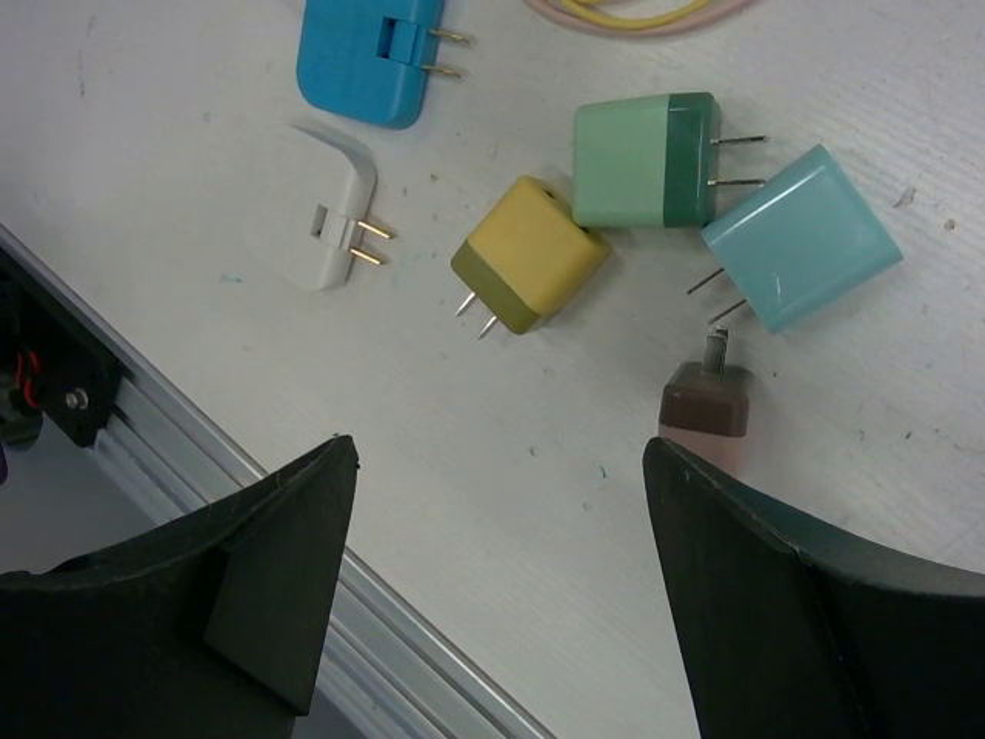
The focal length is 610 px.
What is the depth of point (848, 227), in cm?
17.1
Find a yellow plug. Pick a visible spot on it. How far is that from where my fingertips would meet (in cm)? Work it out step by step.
Where the fingertips would meet: at (499, 452), depth: about 14.9 cm
Yellow plug: at (528, 257), depth: about 21.4 cm
Ahead = object depth - fingertip depth = 21.4 - 14.9 = 6.5 cm
Right of the fingertips: about 1.0 cm
Down from the fingertips: about -6.1 cm
Distance = sqrt(ahead^2 + right^2 + down^2) = sqrt(6.5^2 + 1.0^2 + (-6.1)^2) = 9.0 cm
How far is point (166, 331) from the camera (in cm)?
34.3
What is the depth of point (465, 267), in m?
0.226
